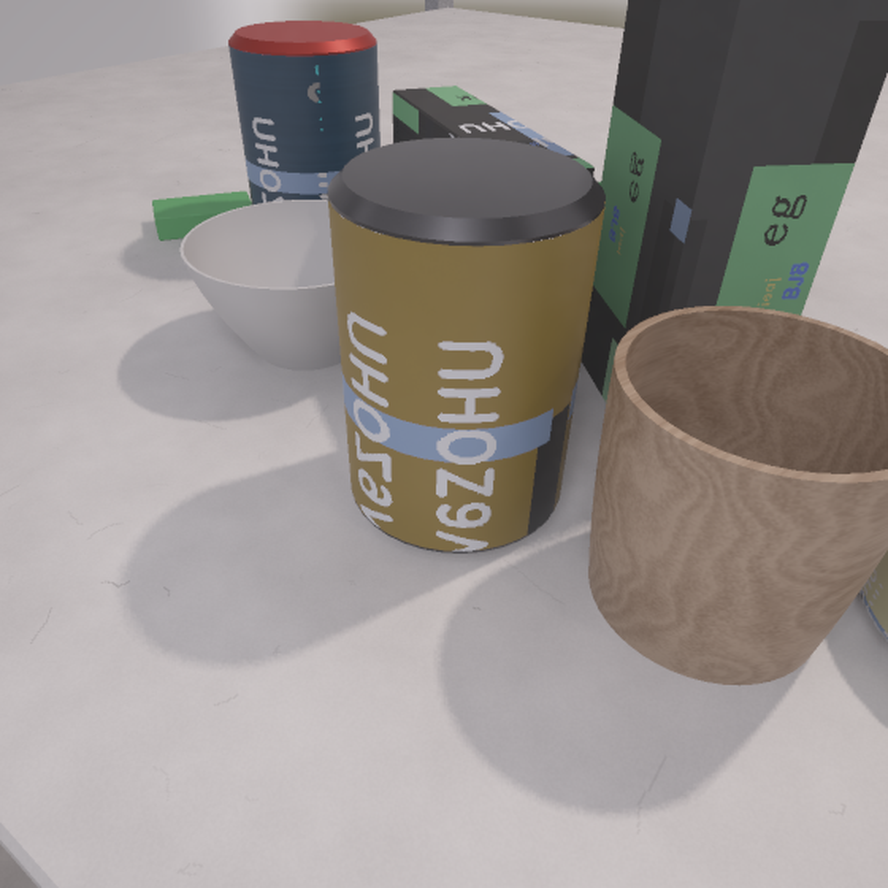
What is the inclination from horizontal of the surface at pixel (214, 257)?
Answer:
roughly 68°
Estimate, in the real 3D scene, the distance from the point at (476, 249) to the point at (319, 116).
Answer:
roughly 0.232 metres
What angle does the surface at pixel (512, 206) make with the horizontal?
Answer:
roughly 0°
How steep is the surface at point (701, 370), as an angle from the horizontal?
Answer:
roughly 89°
